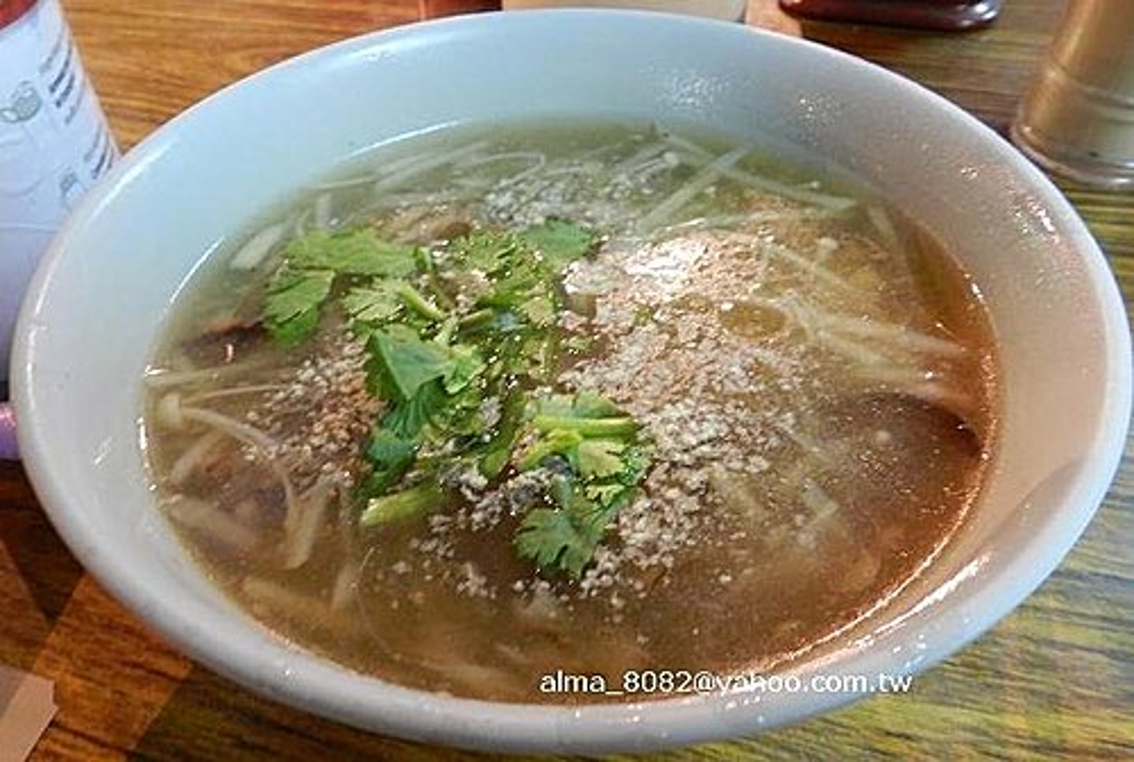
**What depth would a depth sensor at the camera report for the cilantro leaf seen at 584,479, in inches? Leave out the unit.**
12.3

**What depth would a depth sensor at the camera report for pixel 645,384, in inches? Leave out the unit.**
13.1

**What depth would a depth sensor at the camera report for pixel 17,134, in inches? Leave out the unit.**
13.7

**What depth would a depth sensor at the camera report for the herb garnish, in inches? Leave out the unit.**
12.9

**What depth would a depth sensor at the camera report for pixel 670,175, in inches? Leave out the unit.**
15.4

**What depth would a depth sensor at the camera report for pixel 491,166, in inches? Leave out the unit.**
15.5

